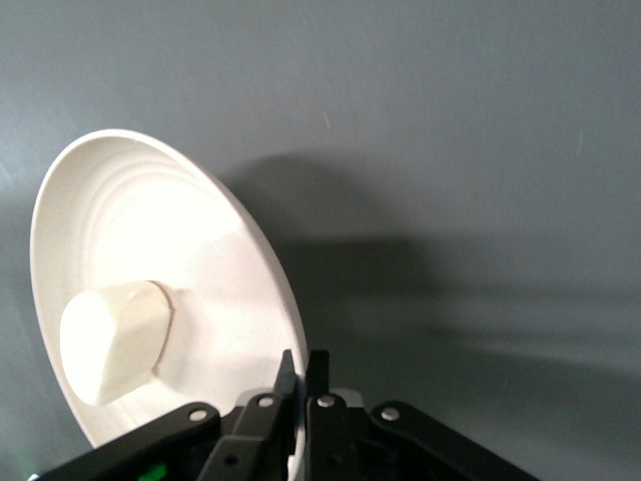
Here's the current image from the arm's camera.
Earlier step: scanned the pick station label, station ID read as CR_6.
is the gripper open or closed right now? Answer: It's closed, with the fingertips together at the rim of the dish.
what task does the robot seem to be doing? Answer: gripping or moving a dish with food-like item
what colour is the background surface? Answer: grey
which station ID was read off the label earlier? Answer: CR_6
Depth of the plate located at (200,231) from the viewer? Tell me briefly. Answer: 18.5 cm or so.
